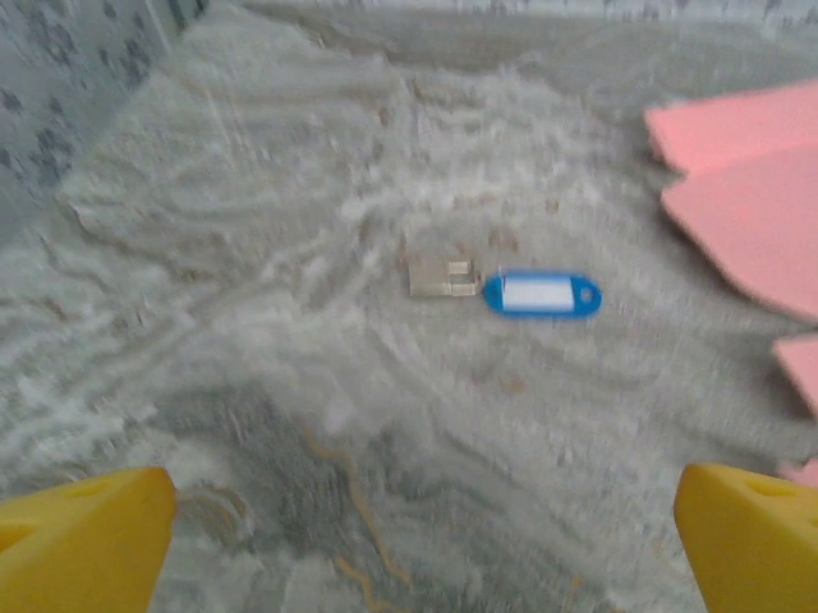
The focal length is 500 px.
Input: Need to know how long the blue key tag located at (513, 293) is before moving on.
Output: Measured end to end, the blue key tag located at (513, 293) is approximately 5.0 centimeters.
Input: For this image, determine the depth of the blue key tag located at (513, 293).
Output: The distance between the lens and the blue key tag located at (513, 293) is 21.3 centimeters.
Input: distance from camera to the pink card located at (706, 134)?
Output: The depth at the pink card located at (706, 134) is 25.7 centimeters.
